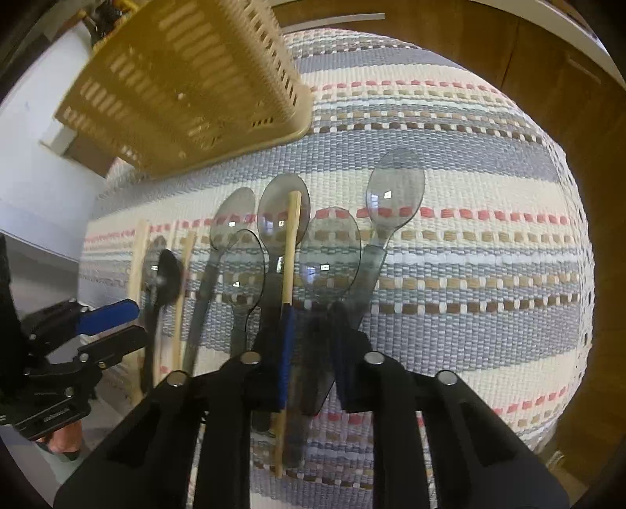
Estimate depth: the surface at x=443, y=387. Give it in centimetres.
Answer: ~6.0 centimetres
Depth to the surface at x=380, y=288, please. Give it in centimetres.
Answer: ~13.1 centimetres
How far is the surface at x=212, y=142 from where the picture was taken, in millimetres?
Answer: ~164 millimetres
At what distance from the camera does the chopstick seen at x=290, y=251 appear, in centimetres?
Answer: ~14.2 centimetres
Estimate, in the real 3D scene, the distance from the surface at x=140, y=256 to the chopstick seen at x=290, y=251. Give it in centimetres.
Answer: ~16.4 centimetres
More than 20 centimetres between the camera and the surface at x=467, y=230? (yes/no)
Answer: no
